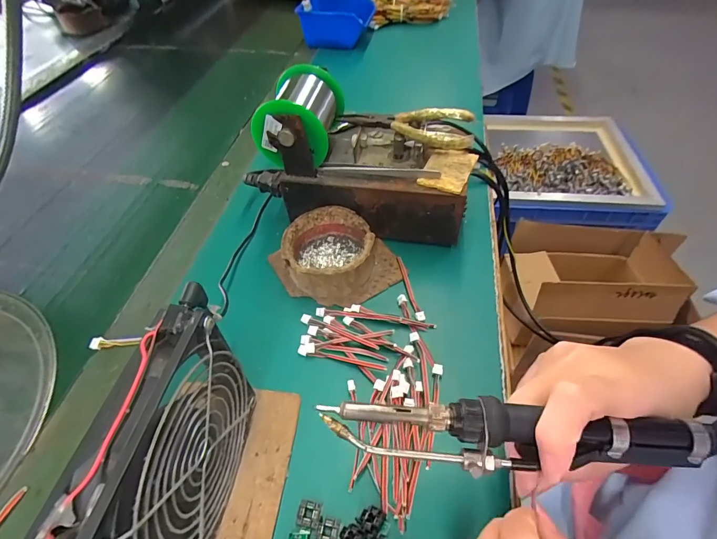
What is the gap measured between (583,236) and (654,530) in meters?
0.804

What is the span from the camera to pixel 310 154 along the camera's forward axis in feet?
1.135

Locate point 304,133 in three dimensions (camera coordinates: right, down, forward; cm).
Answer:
(-4.8, -11.8, 33.1)

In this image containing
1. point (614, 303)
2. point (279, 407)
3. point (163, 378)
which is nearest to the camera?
point (163, 378)

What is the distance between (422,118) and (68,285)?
394 millimetres

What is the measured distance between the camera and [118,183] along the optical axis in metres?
0.489

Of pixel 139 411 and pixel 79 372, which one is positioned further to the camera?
pixel 79 372

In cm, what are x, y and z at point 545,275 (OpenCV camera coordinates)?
(41.7, 1.3, 84.2)

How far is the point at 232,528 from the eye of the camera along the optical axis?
240 millimetres

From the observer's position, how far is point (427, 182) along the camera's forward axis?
346mm

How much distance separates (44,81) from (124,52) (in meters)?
0.173

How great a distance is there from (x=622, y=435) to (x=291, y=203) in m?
0.319

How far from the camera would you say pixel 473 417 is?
0.180 metres

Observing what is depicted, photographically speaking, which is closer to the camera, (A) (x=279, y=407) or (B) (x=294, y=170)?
(A) (x=279, y=407)

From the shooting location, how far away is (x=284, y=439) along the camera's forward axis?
0.274m

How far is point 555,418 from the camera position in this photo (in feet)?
0.545

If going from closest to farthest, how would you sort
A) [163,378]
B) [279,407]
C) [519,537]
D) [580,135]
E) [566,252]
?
[519,537], [163,378], [279,407], [566,252], [580,135]

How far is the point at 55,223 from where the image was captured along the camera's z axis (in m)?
0.444

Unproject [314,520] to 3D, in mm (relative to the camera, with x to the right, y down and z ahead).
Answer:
(-28, 159, 239)

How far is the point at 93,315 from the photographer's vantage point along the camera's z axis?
0.362 meters

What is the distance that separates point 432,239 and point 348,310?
0.379 ft

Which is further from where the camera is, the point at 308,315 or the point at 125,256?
the point at 125,256

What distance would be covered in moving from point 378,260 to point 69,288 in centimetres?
31.1
